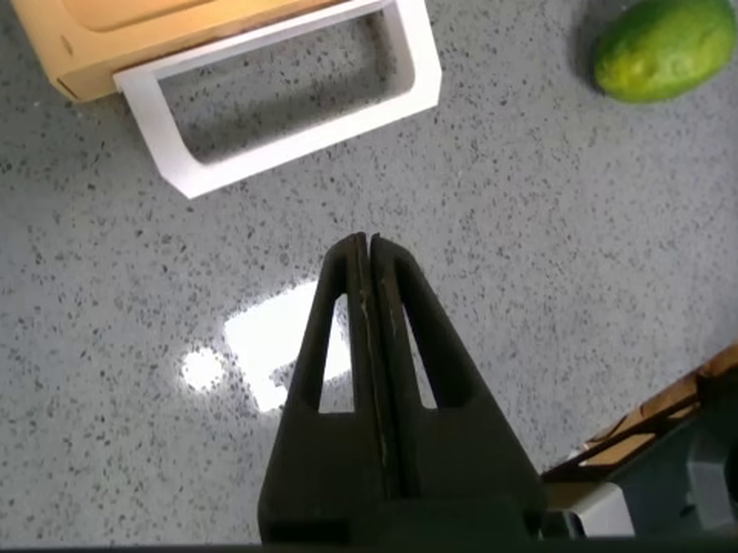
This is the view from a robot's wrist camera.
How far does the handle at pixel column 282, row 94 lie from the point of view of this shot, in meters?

Estimated at 0.261 meters.

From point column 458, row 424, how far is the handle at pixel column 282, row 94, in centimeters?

roughly 23.0 centimeters

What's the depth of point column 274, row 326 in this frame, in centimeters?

Maybe 28.4 centimeters.

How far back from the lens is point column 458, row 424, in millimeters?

Roughly 74 millimeters.

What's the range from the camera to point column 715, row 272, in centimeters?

Roughly 43.8 centimeters.

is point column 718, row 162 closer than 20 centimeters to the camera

No

